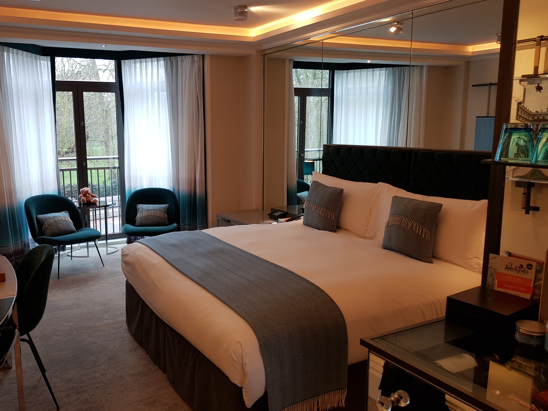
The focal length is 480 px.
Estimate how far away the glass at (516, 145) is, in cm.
120.0
